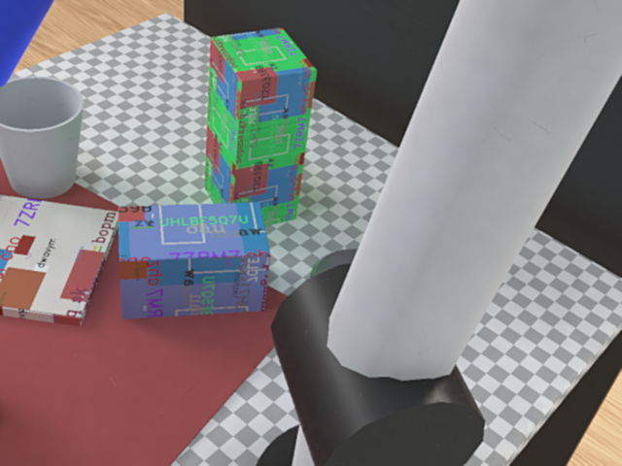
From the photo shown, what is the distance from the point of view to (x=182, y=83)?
103.1 cm

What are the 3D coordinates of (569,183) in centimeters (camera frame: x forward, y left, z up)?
(90.3, -27.1, 5.2)

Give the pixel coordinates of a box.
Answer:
(192, 259)

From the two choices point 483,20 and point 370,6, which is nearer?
point 483,20

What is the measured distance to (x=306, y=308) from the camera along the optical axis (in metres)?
0.52

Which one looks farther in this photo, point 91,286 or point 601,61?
point 91,286

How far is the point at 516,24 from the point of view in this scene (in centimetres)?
34.2

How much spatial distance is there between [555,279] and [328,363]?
1.425 feet

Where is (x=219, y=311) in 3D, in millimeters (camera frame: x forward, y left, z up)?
(761, 81, -69)

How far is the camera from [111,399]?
0.68 metres

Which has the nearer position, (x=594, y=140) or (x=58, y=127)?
(x=58, y=127)

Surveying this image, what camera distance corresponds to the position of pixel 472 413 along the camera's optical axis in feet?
1.56

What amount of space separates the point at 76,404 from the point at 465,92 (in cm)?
44.4

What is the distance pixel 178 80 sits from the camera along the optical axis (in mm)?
1035

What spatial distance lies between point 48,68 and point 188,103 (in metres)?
0.18

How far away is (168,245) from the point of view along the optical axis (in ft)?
2.35

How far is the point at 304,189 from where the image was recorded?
91.0 cm

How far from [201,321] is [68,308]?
0.11 metres
